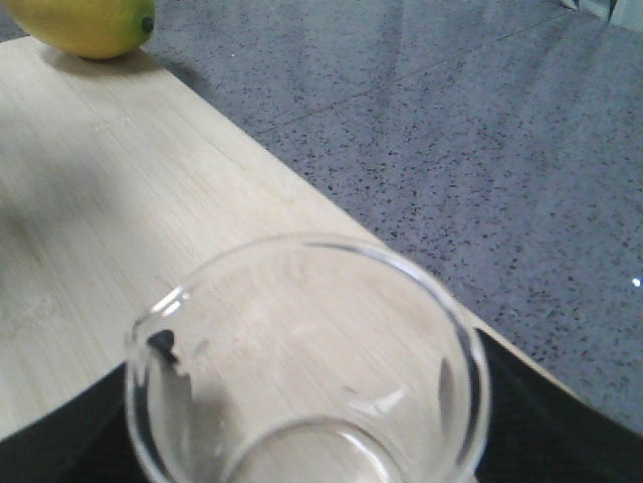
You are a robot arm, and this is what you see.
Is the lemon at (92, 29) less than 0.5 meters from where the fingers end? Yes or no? Yes
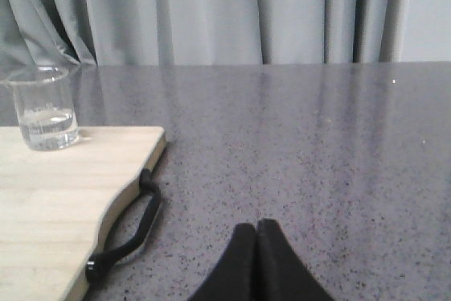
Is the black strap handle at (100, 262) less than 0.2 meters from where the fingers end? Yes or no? Yes
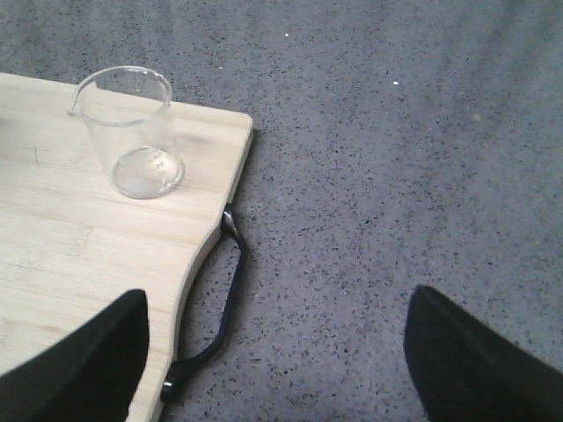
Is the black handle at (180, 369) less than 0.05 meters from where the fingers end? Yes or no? No
